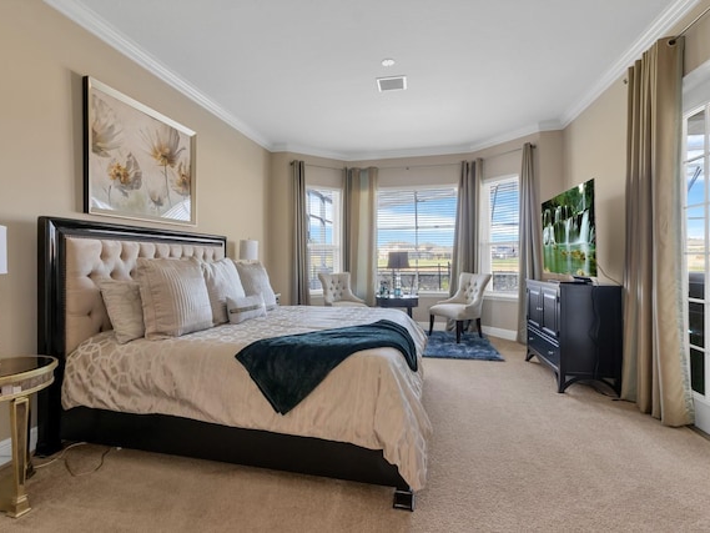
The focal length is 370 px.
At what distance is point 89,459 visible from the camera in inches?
87.2

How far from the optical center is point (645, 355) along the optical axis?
2986mm

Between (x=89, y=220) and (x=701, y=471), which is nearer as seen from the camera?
(x=701, y=471)

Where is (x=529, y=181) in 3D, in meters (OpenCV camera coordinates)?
(2.35, -1.14, 5.16)

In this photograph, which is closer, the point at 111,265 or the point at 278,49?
the point at 111,265

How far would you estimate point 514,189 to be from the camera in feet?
18.6

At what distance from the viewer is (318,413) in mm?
1927

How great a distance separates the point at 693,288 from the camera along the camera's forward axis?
2828 millimetres

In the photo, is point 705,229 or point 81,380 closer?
point 81,380

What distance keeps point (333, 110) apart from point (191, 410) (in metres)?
3.68

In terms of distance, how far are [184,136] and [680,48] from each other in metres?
4.16

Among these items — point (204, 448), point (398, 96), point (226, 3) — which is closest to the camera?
point (204, 448)

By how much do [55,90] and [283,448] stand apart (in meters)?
2.74

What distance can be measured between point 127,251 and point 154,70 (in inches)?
67.6

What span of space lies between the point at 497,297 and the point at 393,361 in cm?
428

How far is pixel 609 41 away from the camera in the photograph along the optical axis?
322 centimetres

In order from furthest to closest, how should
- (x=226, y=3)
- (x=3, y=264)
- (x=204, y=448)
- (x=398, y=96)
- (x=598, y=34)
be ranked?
(x=398, y=96) → (x=598, y=34) → (x=226, y=3) → (x=204, y=448) → (x=3, y=264)

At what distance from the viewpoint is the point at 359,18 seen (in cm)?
279

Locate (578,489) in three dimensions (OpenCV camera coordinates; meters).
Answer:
(1.15, 1.16, 1.99)

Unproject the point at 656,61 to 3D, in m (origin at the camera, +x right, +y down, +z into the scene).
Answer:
(2.21, -1.50, 2.84)

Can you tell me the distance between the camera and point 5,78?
2131 mm

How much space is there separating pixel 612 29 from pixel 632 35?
236 millimetres

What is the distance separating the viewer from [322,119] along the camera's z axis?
15.8ft
